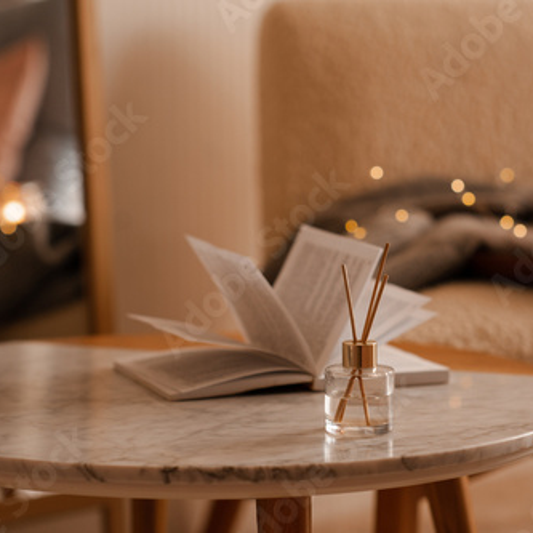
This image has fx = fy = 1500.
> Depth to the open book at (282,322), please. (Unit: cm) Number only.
116.5
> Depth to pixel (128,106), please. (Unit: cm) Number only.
192.0
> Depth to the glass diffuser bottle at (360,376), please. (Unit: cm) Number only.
105.0
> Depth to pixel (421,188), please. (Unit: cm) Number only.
180.4
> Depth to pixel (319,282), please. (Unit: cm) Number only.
120.0
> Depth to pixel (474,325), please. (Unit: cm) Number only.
147.8
